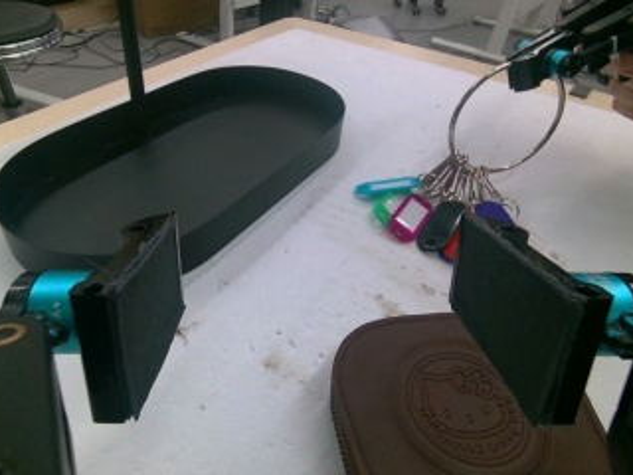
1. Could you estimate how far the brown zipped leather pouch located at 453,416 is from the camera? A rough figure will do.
17 cm
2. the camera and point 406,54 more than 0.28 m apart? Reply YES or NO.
YES
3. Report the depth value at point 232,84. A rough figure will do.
42 cm
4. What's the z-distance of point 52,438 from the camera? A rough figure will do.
4 cm
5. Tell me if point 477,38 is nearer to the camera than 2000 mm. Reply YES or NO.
NO
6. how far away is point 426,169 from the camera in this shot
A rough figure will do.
37 cm
